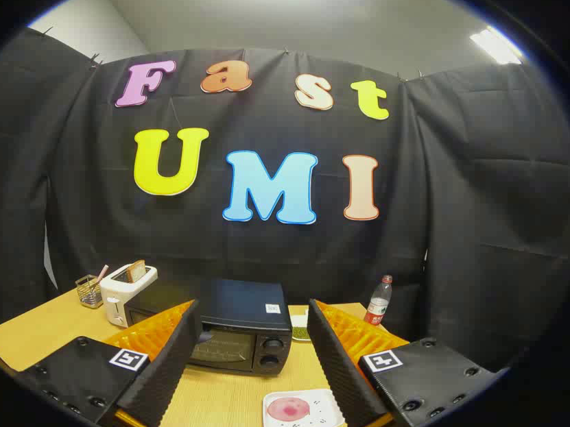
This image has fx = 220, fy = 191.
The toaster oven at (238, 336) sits 333 mm from the camera.
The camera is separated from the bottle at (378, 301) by 577 mm.
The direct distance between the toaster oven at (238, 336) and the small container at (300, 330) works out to 322 mm.
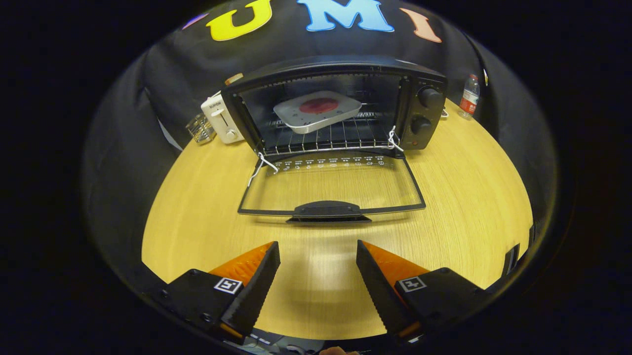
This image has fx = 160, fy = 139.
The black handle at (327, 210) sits 198 mm from the camera.
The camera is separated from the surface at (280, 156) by 283 mm.
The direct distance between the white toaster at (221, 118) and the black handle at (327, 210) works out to 325 mm.
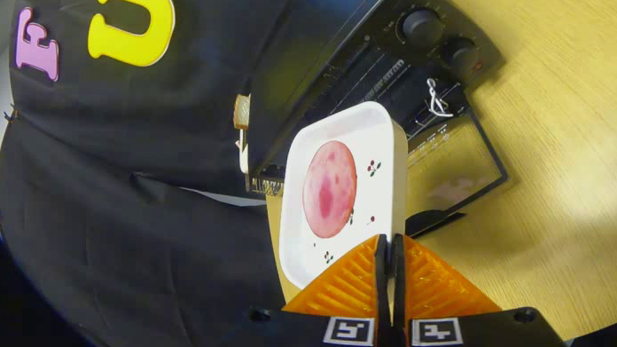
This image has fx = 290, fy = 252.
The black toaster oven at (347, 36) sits 223 mm from the camera.
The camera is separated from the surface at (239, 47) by 721 mm.
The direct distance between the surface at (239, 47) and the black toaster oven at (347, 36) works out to 603 mm.
